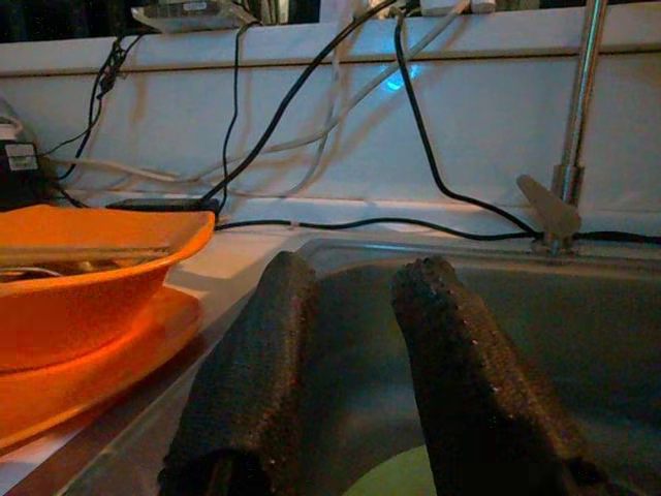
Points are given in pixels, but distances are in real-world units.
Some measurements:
The distance from pixel (x=302, y=27) to pixel (x=528, y=70) is 25.3 centimetres.
Taking depth into account, pixel (x=104, y=107) and pixel (x=33, y=444) are 53.7 centimetres apart.
In camera coordinates, pixel (x=302, y=27) has a depth of 46.5 centimetres.
